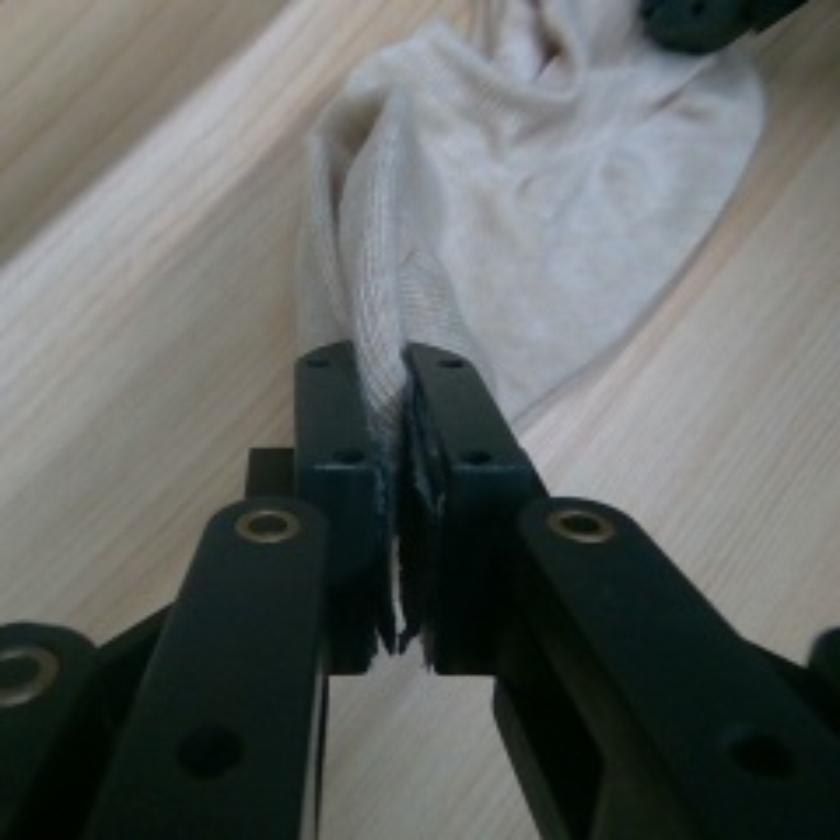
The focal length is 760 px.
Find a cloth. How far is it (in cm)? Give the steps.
Position in the image: (530, 148)
Edges: (345, 84), (645, 314)
Span in the image = √((645 - 345)² + (314 - 84)²) = 378 px
Physical span ≈ 8.9 cm
Depth = focal length · physical span / span in the image = 760 · 8.9 / 378 = 17.9 cm
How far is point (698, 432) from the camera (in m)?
0.185
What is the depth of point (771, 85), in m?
0.208
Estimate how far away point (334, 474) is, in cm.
7.9
